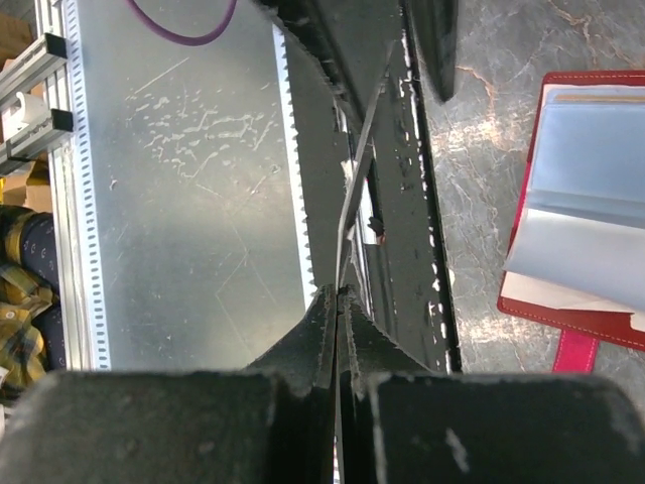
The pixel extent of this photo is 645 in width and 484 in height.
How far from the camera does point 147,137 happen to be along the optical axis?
0.53 metres

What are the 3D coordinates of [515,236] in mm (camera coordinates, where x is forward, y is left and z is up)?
(275, -125, 4)

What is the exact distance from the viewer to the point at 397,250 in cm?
34.0

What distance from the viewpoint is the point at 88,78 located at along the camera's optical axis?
1.991ft

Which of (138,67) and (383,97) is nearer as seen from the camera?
(383,97)

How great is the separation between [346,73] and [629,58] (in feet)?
0.74

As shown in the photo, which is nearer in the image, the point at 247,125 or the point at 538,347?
the point at 538,347

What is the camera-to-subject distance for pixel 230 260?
447 mm

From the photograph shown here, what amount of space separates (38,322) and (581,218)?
879 millimetres

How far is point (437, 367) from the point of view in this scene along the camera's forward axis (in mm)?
323

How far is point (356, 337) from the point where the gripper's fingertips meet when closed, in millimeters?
53

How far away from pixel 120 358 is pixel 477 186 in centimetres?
49.5

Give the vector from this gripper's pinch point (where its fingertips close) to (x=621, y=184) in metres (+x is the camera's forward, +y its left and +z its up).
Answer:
(0.091, -0.166, 0.050)

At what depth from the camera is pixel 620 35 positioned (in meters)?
0.25

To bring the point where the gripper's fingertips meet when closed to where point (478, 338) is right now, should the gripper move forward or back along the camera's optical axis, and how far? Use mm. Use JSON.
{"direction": "forward", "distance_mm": 154}

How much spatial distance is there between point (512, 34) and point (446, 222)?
134mm

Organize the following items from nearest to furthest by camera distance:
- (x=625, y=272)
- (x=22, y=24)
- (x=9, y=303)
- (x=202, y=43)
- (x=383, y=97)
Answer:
(x=625, y=272), (x=383, y=97), (x=202, y=43), (x=9, y=303), (x=22, y=24)

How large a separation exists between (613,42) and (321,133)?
21.6 centimetres

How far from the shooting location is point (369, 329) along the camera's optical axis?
10.2cm

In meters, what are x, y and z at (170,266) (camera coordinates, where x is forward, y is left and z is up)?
(0.505, 0.172, -0.028)

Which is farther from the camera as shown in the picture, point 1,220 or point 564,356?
point 1,220

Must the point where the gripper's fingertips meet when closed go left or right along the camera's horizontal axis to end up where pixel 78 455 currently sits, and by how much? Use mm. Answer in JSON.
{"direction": "left", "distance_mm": 23}

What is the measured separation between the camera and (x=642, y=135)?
0.23 m

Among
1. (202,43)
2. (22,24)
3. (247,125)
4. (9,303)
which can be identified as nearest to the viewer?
(247,125)

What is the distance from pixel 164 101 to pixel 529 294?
43.8 centimetres

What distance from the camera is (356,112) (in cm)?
13.3

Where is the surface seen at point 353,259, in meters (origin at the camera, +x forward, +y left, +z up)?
(0.363, -0.026, -0.015)
